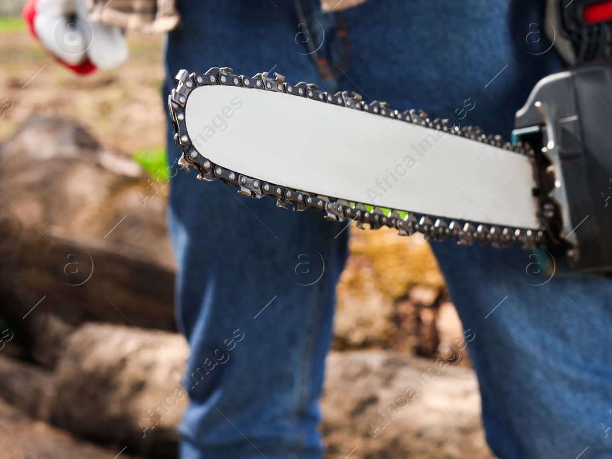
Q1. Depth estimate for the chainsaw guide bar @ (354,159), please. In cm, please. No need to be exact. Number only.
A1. 75

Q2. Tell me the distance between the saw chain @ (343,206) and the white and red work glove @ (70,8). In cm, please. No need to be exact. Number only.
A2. 54

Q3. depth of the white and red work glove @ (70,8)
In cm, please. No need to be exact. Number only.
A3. 107

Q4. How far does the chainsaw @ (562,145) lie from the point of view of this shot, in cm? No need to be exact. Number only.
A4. 81

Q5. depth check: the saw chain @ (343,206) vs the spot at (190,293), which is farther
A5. spot at (190,293)

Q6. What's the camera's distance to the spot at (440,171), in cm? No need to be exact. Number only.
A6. 80

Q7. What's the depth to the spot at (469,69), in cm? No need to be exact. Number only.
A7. 87

